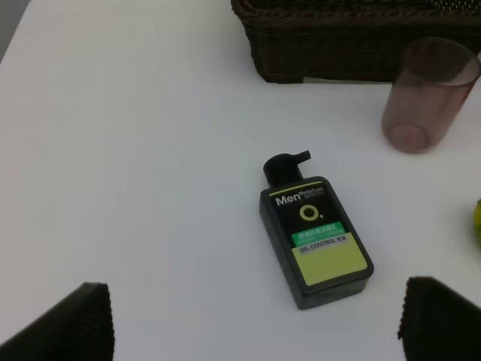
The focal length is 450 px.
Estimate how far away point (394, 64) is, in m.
0.510
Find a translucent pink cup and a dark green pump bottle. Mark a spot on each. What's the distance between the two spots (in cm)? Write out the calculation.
Translucent pink cup: at (428, 93), depth: about 40.4 cm
Dark green pump bottle: at (316, 241), depth: about 37.6 cm
Gap in the image plane: about 16.3 cm
Depth gap = 40.4 - 37.6 = 2.8 cm
Total distance = sqrt(gap in the image plane^2 + depth gap^2) = sqrt(16.3^2 + 2.8^2) = 16.5 cm
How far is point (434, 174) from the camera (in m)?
0.469
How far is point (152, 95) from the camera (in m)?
0.534
